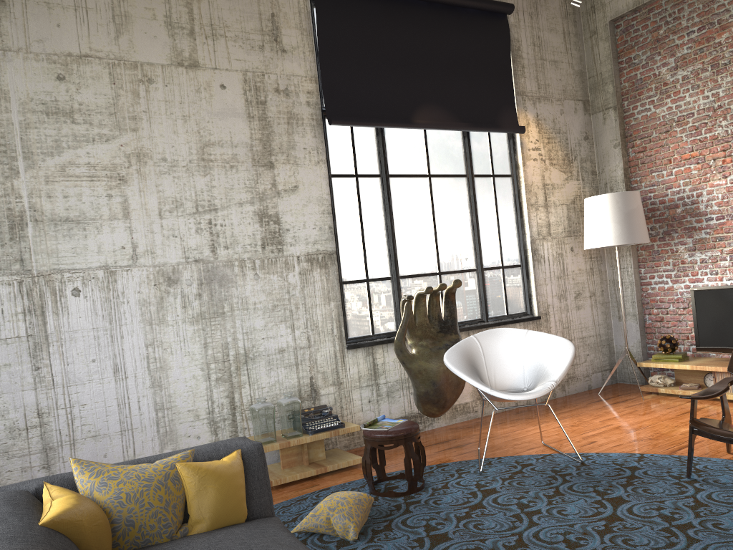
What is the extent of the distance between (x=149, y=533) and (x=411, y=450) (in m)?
2.35

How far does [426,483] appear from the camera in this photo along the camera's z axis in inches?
185

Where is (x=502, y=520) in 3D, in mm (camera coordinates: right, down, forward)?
(822, 1367, 3846)

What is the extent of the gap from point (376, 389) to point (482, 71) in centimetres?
366

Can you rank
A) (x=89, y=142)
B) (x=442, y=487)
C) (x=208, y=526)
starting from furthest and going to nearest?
(x=89, y=142)
(x=442, y=487)
(x=208, y=526)

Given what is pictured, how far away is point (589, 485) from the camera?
430 centimetres

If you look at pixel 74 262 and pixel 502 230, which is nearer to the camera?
pixel 74 262

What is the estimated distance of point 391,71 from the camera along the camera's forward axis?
6368 millimetres

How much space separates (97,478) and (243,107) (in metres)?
3.88

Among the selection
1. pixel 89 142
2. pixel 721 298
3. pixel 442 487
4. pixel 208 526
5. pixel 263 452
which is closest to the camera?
pixel 208 526

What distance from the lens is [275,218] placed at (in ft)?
18.7

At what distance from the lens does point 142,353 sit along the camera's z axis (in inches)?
199

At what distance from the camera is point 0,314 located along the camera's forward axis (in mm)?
4583

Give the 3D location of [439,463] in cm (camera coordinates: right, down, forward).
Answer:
(60, 138, 520)

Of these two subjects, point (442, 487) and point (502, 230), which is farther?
point (502, 230)

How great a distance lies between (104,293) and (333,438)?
2392 mm

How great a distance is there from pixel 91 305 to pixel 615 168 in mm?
6025

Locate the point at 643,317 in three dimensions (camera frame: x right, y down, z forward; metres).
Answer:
(3.32, 0.27, 7.61)

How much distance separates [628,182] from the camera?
759 centimetres

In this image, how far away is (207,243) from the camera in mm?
5367

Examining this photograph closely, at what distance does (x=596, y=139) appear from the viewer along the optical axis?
783cm

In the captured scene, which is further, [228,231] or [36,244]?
[228,231]

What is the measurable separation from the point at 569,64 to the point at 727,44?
1746mm
